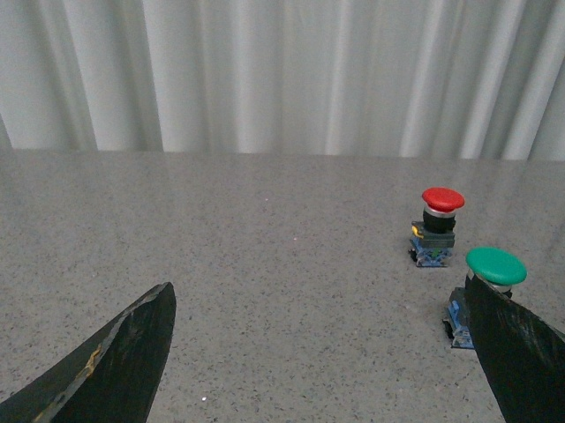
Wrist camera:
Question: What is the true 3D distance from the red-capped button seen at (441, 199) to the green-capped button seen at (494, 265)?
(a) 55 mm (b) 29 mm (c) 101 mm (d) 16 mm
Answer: c

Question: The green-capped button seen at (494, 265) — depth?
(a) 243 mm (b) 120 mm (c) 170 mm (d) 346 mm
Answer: a

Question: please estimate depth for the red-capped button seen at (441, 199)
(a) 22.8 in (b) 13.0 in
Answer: b

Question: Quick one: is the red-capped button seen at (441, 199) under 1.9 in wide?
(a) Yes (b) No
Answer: a

